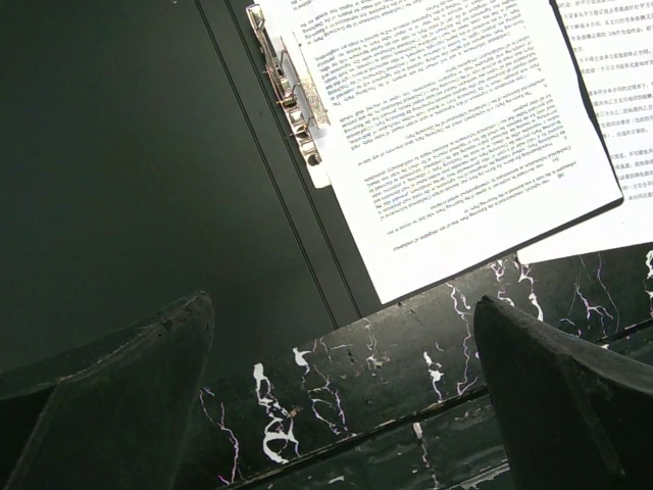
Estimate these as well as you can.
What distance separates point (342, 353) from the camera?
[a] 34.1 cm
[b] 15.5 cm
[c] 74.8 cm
a
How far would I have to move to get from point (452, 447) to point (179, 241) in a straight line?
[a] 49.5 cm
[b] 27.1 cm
b
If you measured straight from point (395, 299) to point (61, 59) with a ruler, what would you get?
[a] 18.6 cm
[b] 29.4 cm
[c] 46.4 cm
b
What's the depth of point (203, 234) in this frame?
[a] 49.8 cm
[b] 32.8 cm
b
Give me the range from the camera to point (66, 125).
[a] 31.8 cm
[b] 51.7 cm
a
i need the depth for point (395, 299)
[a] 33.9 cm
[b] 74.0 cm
a
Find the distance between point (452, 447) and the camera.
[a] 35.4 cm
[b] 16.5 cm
a
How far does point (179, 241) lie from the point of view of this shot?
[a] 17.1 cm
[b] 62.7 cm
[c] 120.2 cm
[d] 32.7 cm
d
